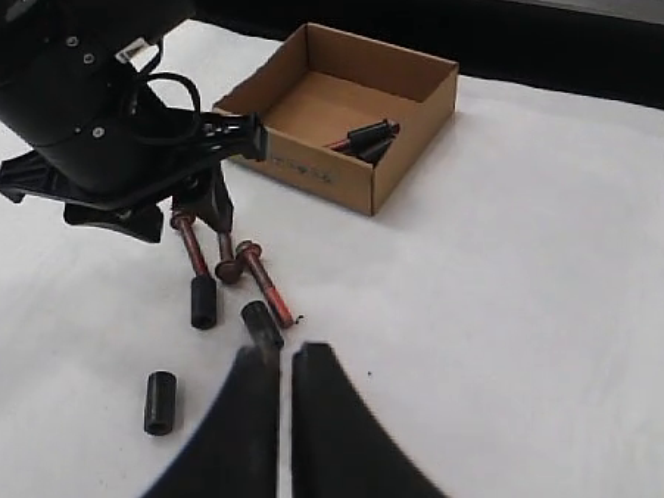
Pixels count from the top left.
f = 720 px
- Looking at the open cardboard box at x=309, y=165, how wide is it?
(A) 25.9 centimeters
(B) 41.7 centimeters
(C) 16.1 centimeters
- C
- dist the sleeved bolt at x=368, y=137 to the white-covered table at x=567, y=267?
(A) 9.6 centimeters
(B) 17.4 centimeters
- B
